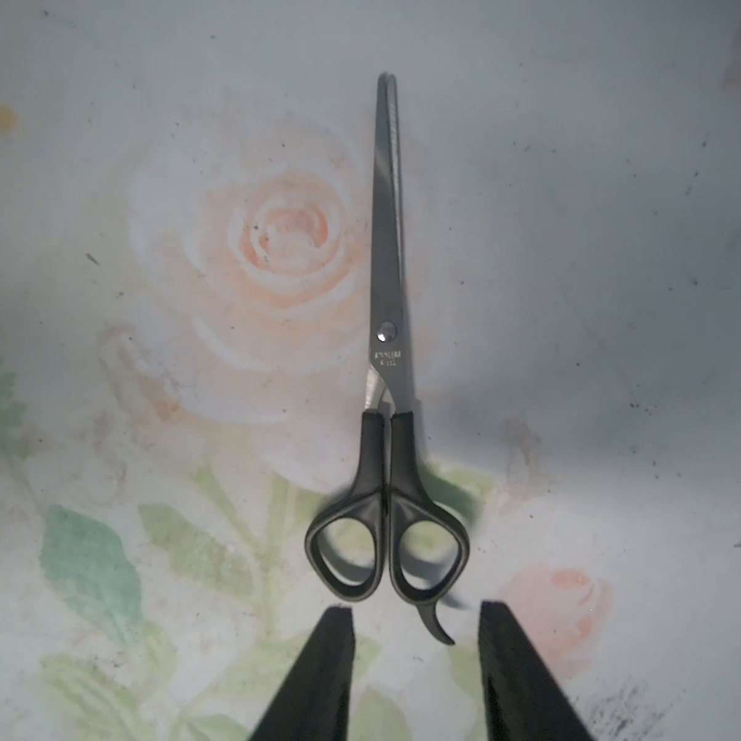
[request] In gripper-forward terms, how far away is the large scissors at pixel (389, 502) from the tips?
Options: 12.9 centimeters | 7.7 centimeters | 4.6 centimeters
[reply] 4.6 centimeters
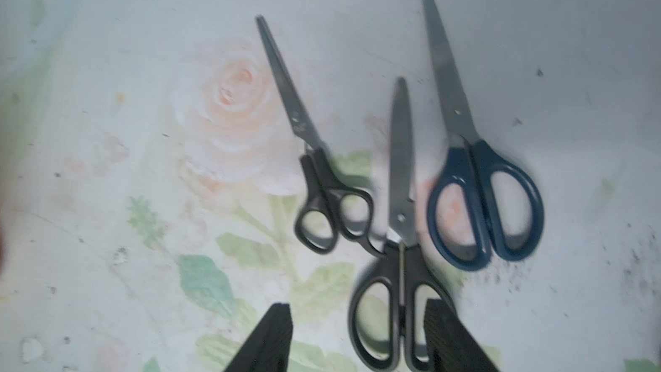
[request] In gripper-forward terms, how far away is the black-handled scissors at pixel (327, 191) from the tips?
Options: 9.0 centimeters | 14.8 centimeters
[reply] 9.0 centimeters
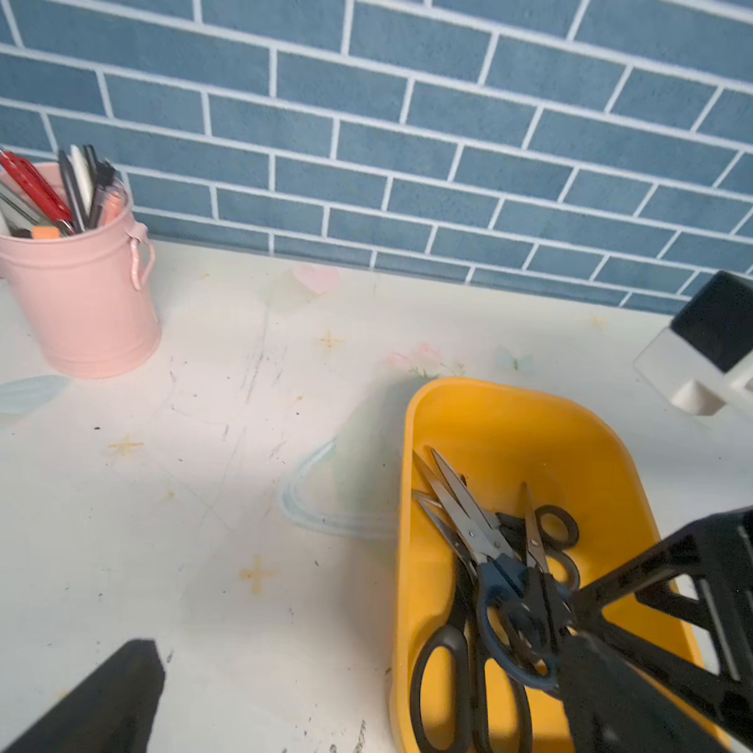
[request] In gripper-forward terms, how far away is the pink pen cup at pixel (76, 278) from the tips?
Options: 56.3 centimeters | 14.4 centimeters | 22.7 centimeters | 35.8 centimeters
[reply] 22.7 centimeters
